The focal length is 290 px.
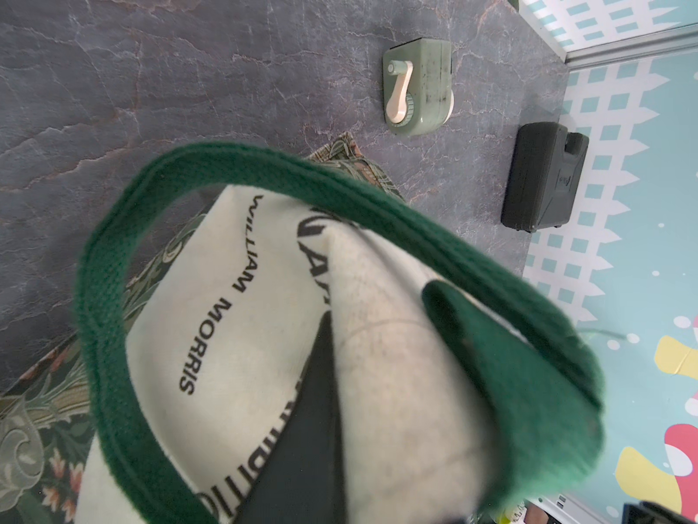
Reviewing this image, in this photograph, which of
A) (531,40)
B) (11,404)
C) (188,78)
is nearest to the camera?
(11,404)

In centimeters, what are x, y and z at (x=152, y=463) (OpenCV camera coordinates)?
(-8.3, 7.9, 12.1)

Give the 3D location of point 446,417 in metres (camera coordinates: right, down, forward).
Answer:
(0.021, 0.031, 0.066)

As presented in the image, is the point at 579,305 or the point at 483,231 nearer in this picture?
the point at 483,231

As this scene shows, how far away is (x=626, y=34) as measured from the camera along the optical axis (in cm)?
66.0

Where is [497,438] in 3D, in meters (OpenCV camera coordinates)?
(0.031, 0.035, 0.065)

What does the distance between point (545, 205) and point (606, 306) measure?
0.351 m

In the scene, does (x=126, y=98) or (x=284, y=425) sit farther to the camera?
(x=126, y=98)

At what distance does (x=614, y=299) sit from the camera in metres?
0.777

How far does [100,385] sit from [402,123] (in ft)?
1.261

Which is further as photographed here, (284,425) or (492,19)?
(492,19)

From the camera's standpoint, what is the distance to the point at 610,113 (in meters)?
0.739

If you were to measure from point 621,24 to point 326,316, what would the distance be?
909 mm

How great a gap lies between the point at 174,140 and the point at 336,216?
0.699 feet

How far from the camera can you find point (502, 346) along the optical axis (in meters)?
0.070

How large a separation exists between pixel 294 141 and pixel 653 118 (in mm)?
839

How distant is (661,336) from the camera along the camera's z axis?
28.33 inches

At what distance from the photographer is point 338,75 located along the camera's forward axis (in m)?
0.347

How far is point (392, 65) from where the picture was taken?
36.5 cm

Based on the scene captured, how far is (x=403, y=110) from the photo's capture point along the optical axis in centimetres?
37.4

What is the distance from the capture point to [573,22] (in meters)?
0.625

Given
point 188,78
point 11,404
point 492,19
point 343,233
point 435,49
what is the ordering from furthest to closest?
point 492,19
point 435,49
point 188,78
point 11,404
point 343,233

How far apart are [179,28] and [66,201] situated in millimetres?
159
